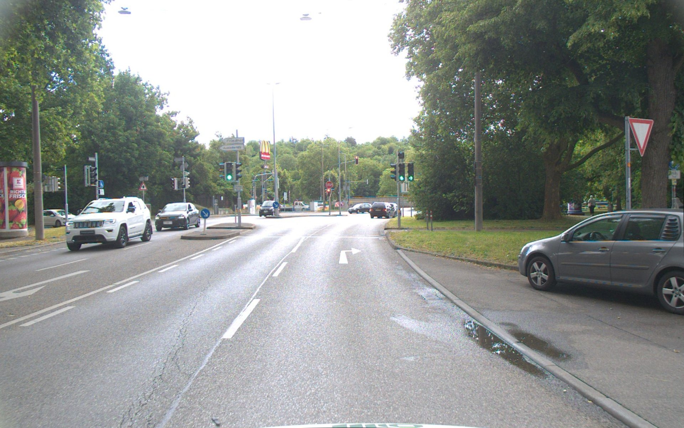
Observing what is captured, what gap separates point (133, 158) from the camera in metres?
57.2

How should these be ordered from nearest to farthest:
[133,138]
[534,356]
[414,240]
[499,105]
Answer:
[534,356], [414,240], [499,105], [133,138]

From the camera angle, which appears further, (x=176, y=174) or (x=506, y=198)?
(x=176, y=174)

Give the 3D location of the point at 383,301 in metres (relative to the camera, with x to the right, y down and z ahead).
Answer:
(0.61, 1.47, 9.72)

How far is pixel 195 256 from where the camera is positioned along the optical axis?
1752 centimetres

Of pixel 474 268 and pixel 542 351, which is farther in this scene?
pixel 474 268

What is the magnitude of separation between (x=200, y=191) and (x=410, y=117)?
35315 mm

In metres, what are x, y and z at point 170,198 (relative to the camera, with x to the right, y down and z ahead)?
(-20.26, -1.35, 65.66)

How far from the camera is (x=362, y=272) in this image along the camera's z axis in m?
13.6

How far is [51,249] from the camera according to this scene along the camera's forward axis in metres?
21.9

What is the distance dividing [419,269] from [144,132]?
5235cm

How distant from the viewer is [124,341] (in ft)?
22.0

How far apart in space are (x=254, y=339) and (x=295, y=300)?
2846mm

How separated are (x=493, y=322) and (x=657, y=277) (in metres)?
2.86

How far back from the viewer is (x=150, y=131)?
59.1 m

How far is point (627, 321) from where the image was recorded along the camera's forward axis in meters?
7.85

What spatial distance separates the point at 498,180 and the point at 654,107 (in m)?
21.3

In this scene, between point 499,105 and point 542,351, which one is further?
point 499,105

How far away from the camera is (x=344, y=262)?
15647 millimetres

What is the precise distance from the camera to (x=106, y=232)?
20.6 meters

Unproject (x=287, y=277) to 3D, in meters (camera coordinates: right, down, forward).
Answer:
(-1.32, 1.39, 12.59)

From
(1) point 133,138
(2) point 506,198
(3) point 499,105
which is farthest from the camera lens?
(1) point 133,138

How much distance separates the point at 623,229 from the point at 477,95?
59.0 feet
